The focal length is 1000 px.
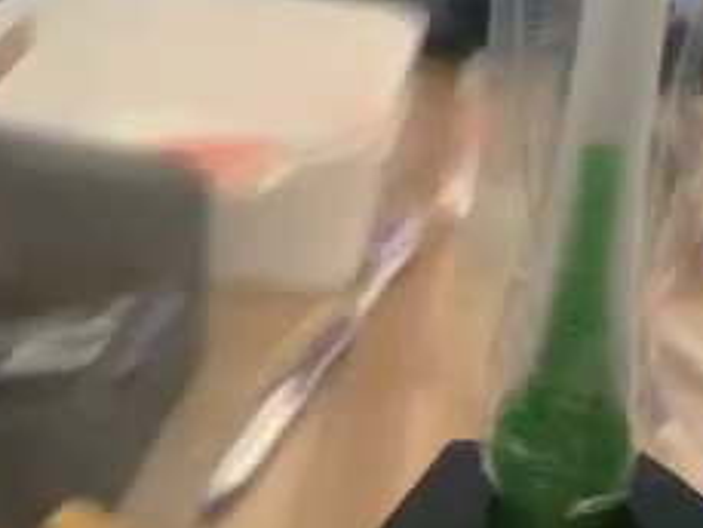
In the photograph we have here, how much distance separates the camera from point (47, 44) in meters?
0.528

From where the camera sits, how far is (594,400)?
87 millimetres

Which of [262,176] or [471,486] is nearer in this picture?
[471,486]

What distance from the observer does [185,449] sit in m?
0.385

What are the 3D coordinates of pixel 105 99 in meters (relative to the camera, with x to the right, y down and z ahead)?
(-0.131, -0.088, 0.563)

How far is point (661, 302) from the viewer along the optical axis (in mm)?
455

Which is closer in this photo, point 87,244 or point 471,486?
point 471,486

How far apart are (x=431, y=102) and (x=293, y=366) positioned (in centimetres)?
22.5

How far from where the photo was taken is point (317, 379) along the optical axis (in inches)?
16.21

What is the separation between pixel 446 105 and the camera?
1.915ft

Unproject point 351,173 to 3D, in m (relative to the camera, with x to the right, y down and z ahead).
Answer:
(0.001, -0.037, 0.422)

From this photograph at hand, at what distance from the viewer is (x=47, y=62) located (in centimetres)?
53.0

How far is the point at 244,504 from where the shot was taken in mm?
367

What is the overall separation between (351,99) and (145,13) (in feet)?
0.385

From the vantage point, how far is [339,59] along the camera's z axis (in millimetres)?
509

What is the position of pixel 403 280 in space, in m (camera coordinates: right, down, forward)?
(0.026, 0.008, 0.465)

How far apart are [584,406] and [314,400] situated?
32.4cm

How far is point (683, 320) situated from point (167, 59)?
0.299m

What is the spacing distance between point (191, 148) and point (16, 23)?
3.96 inches

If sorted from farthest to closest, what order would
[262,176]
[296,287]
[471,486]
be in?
[296,287] > [262,176] > [471,486]

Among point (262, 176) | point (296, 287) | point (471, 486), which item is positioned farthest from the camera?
point (296, 287)

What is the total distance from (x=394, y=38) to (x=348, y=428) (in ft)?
0.653
